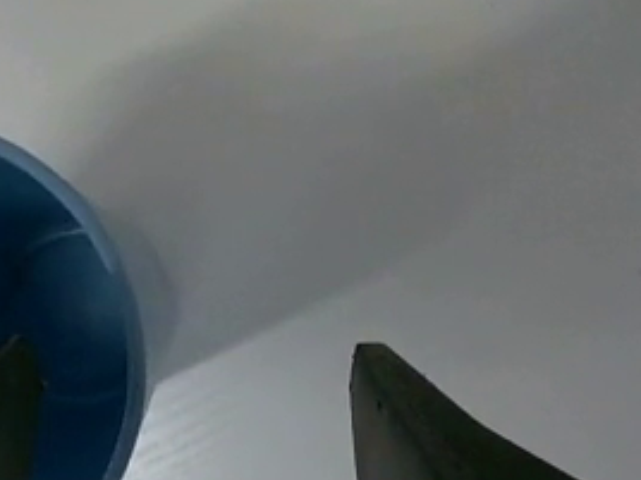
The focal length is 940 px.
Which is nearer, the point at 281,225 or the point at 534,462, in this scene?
the point at 534,462

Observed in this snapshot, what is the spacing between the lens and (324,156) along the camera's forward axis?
28.4 centimetres

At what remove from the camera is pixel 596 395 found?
0.937 feet

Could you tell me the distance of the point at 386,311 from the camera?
0.28 meters

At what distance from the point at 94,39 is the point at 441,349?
141mm

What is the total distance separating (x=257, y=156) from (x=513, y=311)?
0.09m

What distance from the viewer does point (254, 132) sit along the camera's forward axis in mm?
283

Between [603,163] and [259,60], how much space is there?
0.349ft

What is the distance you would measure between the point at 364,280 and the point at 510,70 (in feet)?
0.25

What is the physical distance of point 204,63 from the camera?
0.28 metres

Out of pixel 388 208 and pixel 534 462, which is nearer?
pixel 534 462

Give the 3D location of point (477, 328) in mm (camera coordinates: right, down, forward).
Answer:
(46, 26, 285)

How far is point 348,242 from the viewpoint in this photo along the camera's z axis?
284mm

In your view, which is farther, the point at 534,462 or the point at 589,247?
the point at 589,247

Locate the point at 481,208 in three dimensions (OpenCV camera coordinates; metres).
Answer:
(0.047, -0.009, 0.285)

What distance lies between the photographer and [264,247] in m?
0.28

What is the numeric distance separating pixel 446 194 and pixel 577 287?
4.7 cm

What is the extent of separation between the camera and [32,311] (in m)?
0.28

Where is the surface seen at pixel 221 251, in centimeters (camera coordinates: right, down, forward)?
(-3.0, 0.4, 28.3)

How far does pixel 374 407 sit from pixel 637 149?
0.19m

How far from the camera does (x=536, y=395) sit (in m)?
0.28
